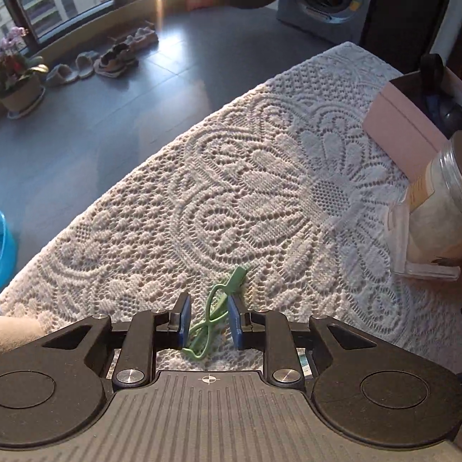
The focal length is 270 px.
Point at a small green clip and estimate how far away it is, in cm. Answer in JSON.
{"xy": [216, 316], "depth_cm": 18.1}
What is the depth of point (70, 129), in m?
1.057
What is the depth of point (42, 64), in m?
1.083
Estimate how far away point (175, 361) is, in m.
0.171
